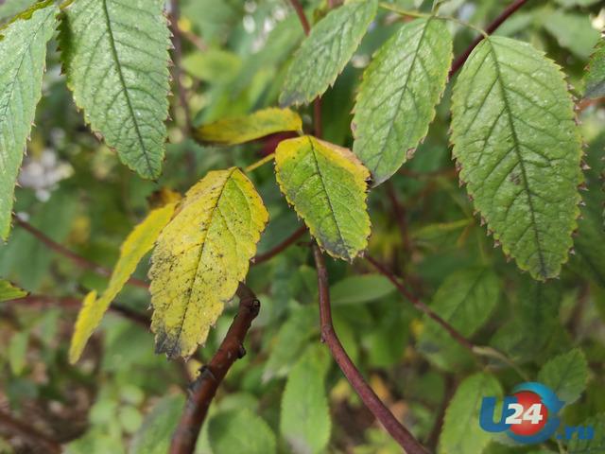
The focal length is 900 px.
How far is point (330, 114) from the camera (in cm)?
23.8
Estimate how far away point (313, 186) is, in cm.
16.7
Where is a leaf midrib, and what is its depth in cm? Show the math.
Position in the image: (519, 155)
Opposite edges: (489, 38), (545, 276)
Span in the image = √((545 − 489)² + (276 − 38)²) = 244 px
True span ≈ 4.4 cm
Depth = focal length × true span / span in the image = 900 × 4.4 / 244 = 16.2 cm
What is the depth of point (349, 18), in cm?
18.2
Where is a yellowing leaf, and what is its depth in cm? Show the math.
Position in the image: (202, 258)
Opposite edges: (164, 351), (238, 169)
Span in the image = √((238 − 164)² + (351 − 169)²) = 196 px
True span ≈ 3.6 cm
Depth = focal length × true span / span in the image = 900 × 3.6 / 196 = 16.5 cm
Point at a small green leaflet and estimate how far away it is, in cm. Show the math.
Position in the image: (520, 151)
Opposite edges: (495, 36), (544, 278)
Span in the image = √((544 − 495)² + (278 − 36)²) = 247 px
True span ≈ 4.4 cm
Depth = focal length × true span / span in the image = 900 × 4.4 / 247 = 16.0 cm
